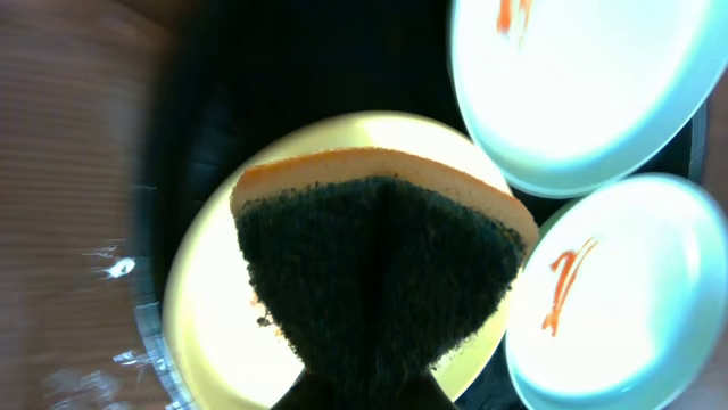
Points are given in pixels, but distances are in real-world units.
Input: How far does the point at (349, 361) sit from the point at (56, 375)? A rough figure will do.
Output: It comes to 173 mm.
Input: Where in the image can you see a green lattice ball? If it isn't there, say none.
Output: none
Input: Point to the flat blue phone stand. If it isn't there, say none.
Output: none
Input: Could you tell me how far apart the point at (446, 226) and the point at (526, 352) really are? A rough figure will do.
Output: I'd say 249 mm.
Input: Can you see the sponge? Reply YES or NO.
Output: YES.
